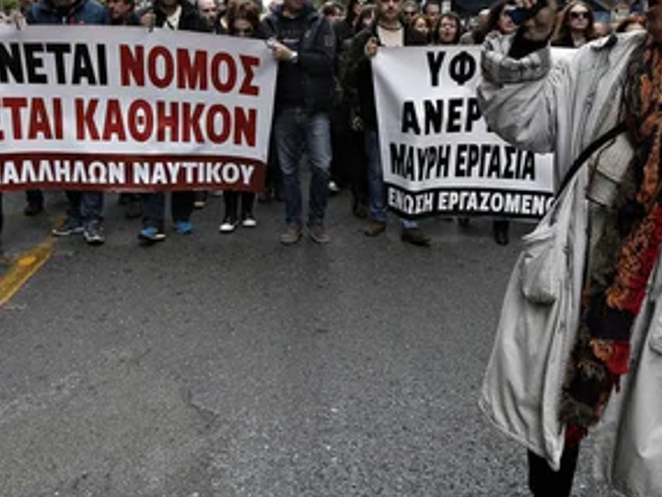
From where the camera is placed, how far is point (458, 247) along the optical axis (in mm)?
6201

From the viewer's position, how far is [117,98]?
5818 mm

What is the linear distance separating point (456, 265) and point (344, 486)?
302 cm

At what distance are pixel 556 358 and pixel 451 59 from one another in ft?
13.5

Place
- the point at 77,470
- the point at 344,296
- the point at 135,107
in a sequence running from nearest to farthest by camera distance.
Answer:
the point at 77,470 < the point at 344,296 < the point at 135,107

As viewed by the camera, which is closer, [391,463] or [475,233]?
[391,463]

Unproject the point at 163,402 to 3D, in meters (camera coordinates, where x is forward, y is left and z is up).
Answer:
(3.48, 0.71, -0.66)

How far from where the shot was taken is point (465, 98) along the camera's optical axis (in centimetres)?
587

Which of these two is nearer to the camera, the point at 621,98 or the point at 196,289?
the point at 621,98

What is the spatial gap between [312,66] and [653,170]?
4316 mm

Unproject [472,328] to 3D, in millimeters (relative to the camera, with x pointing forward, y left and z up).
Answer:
(4448, -777, -439)

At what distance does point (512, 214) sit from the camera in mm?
6055

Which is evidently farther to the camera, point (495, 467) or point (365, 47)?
point (365, 47)

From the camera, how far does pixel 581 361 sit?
2.06m

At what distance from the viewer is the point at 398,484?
287 centimetres

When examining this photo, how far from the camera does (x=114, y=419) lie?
332 centimetres

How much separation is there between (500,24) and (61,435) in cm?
225

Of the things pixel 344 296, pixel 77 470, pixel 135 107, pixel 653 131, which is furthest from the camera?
pixel 135 107

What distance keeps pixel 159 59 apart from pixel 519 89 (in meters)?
4.19

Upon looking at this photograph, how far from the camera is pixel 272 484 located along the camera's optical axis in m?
2.85

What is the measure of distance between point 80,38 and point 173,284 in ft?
6.36

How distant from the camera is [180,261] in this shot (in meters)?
5.63

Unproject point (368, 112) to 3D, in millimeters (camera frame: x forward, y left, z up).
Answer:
(6417, -295, 1074)
